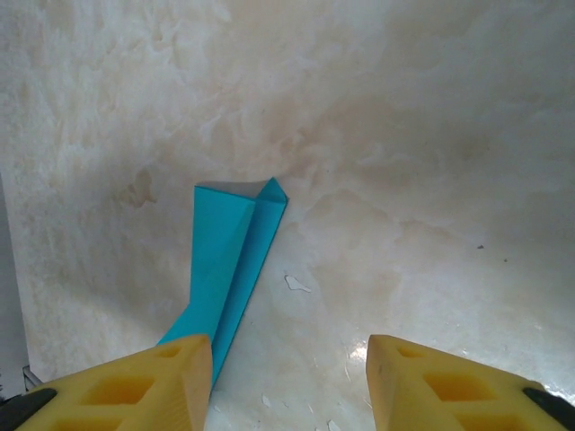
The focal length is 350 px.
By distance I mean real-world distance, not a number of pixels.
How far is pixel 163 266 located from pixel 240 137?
12.7cm

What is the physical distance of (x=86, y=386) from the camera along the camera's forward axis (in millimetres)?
65

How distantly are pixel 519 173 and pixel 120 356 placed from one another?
361mm

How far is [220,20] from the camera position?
190mm

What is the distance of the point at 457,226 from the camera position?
12.2cm

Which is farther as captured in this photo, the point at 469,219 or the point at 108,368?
the point at 469,219

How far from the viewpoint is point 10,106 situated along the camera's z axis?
0.514 m

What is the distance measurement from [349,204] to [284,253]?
0.152 feet

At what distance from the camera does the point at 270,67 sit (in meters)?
0.170

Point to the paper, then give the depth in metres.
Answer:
[236, 261], 0.200 metres

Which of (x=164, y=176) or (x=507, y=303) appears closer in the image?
(x=507, y=303)

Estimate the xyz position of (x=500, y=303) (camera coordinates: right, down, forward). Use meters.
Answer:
(0.070, 0.028, 0.116)

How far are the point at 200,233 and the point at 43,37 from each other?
336 mm

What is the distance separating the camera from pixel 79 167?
356 mm

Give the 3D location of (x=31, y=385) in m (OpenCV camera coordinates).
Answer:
(-0.461, 0.300, 0.630)

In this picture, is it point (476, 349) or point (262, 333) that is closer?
point (476, 349)

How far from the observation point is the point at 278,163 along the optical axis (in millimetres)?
175

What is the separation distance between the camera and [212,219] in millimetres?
213
